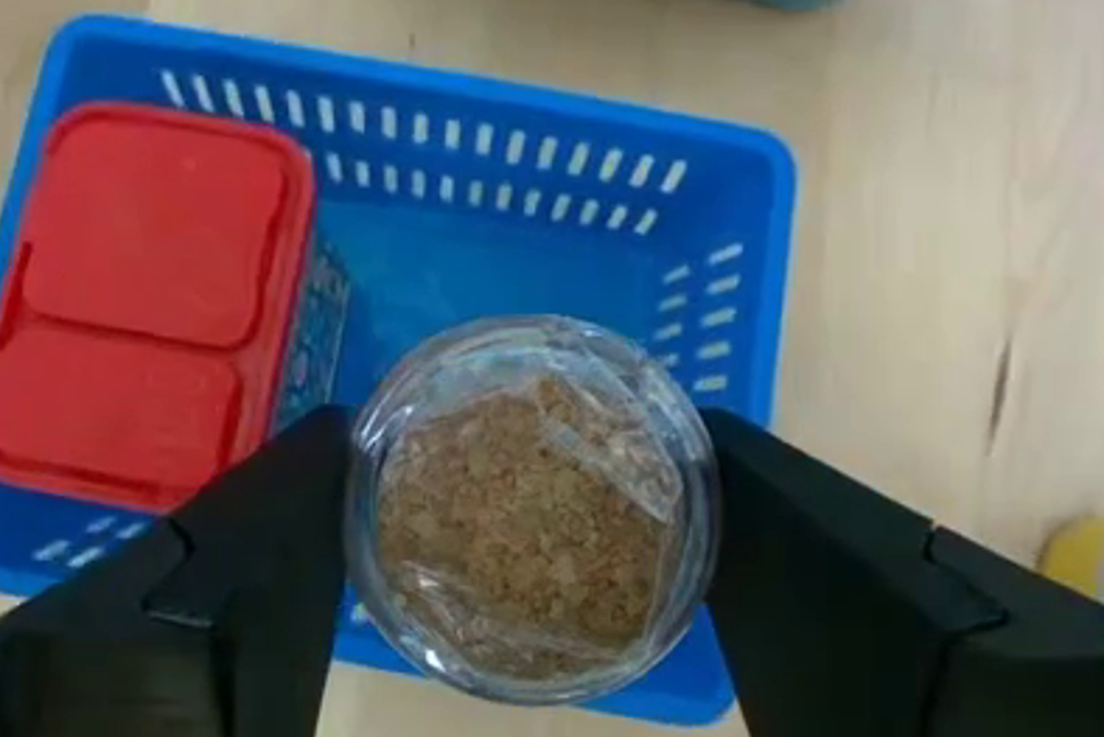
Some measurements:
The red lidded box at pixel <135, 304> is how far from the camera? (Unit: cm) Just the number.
14.5
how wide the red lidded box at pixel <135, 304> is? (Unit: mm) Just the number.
46
